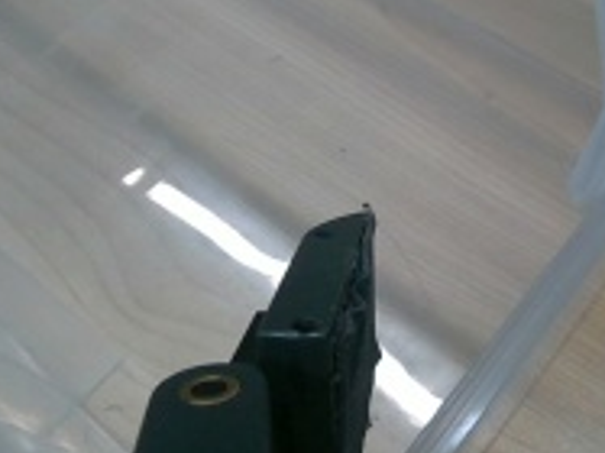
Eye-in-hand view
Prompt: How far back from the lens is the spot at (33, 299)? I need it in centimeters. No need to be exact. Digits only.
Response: 22

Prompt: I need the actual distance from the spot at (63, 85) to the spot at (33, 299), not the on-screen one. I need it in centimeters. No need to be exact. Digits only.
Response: 8

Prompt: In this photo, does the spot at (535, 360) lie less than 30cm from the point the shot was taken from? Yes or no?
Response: Yes

